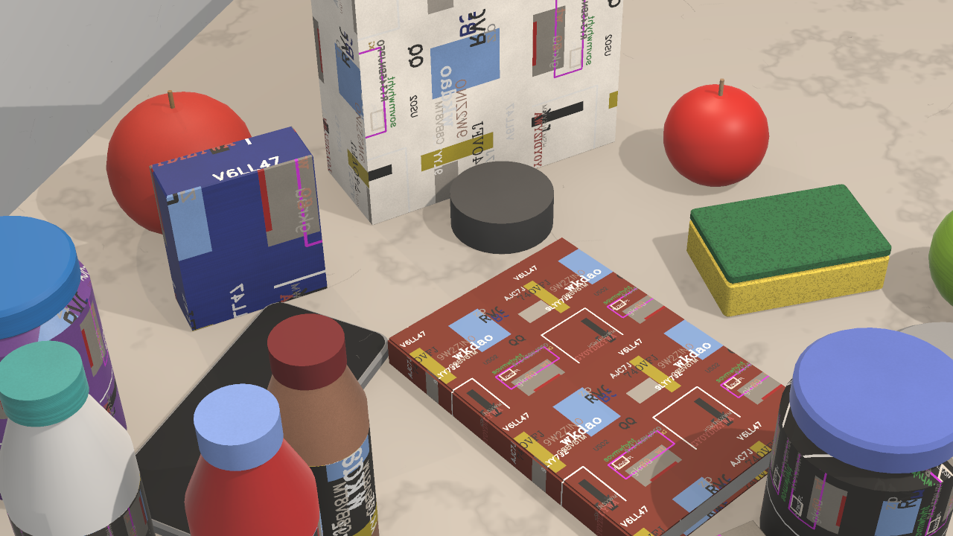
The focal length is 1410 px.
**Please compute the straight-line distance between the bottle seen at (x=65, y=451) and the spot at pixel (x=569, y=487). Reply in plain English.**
Measured in 3D, the distance from the bottle seen at (x=65, y=451) to the spot at pixel (x=569, y=487) is 230 millimeters.

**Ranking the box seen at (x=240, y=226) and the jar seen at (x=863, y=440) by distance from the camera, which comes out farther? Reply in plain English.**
Of the two, the box seen at (x=240, y=226) and the jar seen at (x=863, y=440), the farther is the box.

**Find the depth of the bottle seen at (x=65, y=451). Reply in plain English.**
The distance between the lens and the bottle seen at (x=65, y=451) is 499 millimeters.

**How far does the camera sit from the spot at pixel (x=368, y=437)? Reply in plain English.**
The distance from the camera to the spot at pixel (x=368, y=437) is 581 millimeters.

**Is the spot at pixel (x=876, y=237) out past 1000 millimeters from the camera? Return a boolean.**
False

